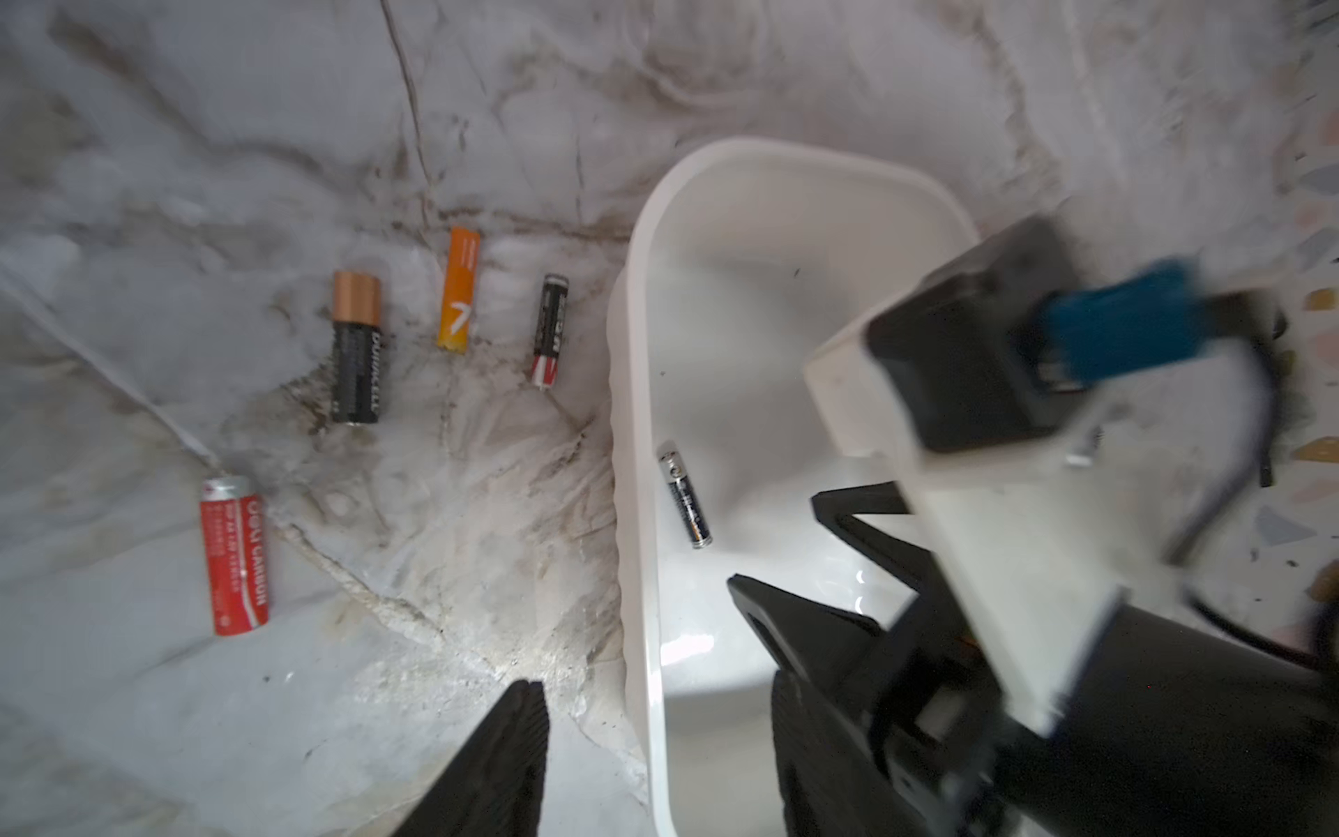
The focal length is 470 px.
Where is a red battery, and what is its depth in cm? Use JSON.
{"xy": [230, 503], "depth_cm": 14.5}
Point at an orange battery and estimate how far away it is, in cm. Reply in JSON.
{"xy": [462, 257], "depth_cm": 16.7}
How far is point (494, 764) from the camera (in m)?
0.071
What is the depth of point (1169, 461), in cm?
36.9
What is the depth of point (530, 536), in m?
0.189
